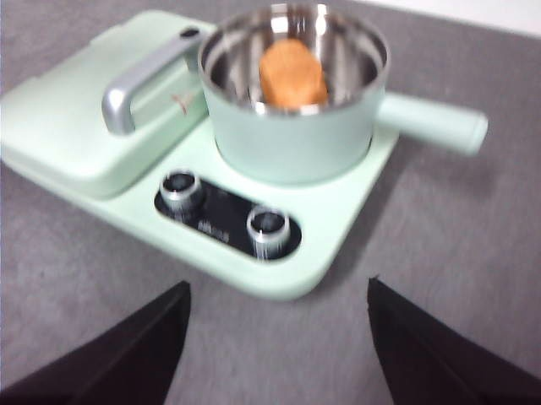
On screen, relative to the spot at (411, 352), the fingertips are higher.
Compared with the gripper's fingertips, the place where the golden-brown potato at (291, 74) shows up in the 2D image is higher.
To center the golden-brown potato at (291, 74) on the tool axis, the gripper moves 0 in right and 2 in up.
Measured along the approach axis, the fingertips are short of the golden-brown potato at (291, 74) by 8 in.
